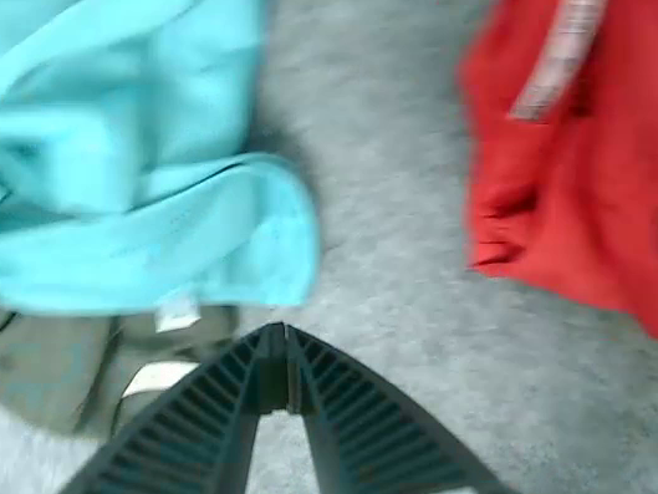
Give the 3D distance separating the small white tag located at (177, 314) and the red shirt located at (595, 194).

16.4 centimeters

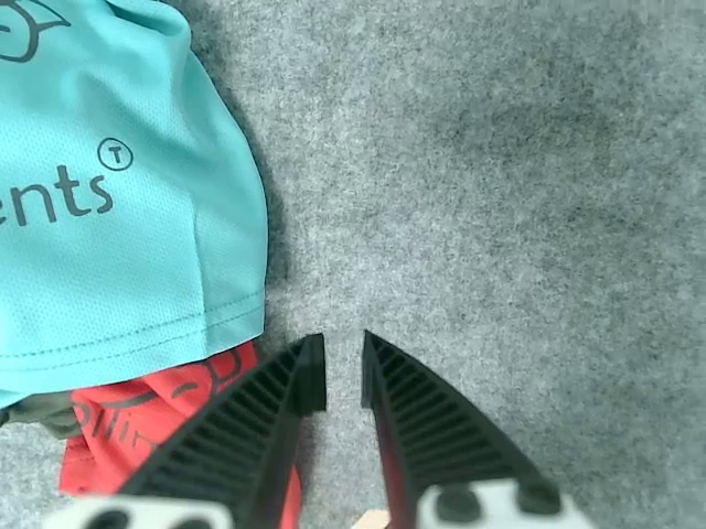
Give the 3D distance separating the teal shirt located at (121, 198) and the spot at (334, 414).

14.6 centimeters

